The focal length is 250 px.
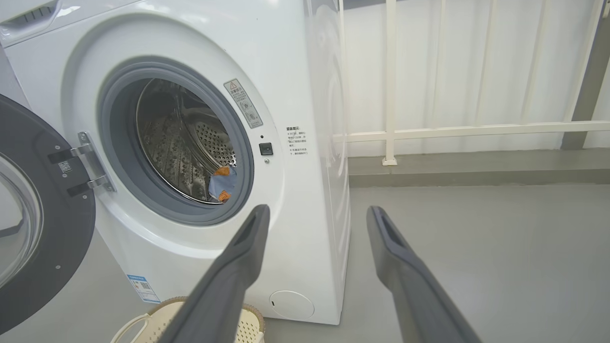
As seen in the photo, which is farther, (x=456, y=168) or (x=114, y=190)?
(x=456, y=168)

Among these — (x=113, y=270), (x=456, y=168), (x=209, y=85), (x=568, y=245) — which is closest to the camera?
(x=209, y=85)

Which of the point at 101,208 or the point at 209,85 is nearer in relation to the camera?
the point at 209,85

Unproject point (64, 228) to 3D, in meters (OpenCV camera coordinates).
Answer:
(-0.472, 0.111, 0.466)

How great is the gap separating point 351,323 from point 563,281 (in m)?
0.552

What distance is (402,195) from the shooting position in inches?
40.50

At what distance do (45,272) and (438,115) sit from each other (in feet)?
4.472

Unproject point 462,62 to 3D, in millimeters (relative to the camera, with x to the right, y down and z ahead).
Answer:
(656, -456, 984)

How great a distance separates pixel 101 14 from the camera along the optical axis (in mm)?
362

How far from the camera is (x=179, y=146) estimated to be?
29.70 inches

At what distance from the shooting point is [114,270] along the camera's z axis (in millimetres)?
866

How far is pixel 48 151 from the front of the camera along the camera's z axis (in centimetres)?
43.8

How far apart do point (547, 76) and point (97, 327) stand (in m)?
1.802

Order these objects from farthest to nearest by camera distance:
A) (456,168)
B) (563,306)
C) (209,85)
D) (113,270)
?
(456,168), (113,270), (563,306), (209,85)

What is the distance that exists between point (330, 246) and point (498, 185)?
93.3 centimetres

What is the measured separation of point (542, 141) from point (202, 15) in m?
1.431

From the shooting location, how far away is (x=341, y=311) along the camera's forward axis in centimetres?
56.9

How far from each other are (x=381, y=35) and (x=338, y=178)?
774mm

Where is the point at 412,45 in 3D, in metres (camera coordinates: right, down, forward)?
(0.450, -0.529, 1.002)

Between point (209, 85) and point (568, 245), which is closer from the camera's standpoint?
point (209, 85)

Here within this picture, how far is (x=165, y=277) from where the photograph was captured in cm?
60.9

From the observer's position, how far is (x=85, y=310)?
722 mm

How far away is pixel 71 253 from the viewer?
48.0 cm
